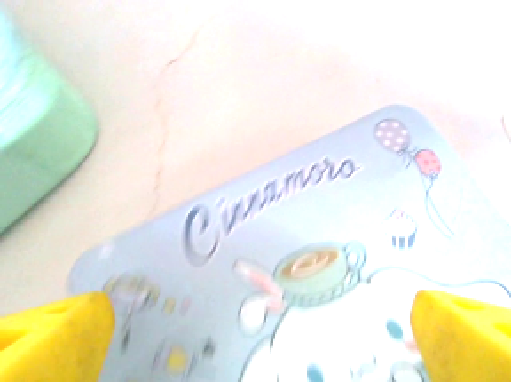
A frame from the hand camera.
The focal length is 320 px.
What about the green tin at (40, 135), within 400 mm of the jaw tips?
yes
